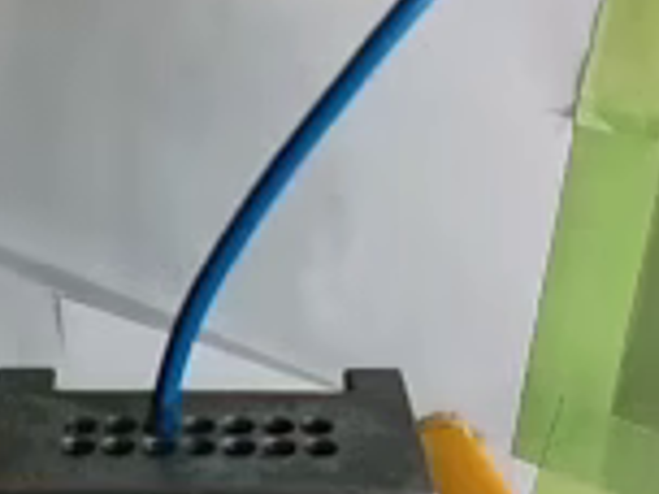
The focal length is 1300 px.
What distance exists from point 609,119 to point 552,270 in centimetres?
5.2

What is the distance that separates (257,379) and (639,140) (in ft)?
0.532

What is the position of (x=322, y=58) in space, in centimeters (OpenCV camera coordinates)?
(-0.2, -6.1, 42.8)

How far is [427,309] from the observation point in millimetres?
445

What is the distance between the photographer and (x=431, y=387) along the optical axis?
45.5 centimetres

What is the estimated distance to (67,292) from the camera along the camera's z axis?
1.649 feet

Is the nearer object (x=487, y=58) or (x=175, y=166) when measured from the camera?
(x=487, y=58)

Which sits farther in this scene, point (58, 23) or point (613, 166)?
point (58, 23)

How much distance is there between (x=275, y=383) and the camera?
0.478 m

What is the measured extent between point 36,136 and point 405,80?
147mm

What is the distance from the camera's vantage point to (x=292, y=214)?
453 mm

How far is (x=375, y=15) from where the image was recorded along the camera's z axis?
417 mm

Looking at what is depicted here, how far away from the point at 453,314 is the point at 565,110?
0.079 m

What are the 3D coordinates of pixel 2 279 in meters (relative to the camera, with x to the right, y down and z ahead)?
(-0.130, 0.013, 0.510)

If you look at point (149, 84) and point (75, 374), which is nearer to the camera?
point (149, 84)

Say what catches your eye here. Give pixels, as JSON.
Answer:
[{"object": "blue cable", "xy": [396, 28]}, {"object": "grey connector", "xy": [197, 461]}]

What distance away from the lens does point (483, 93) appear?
0.413 meters

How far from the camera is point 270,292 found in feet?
1.531
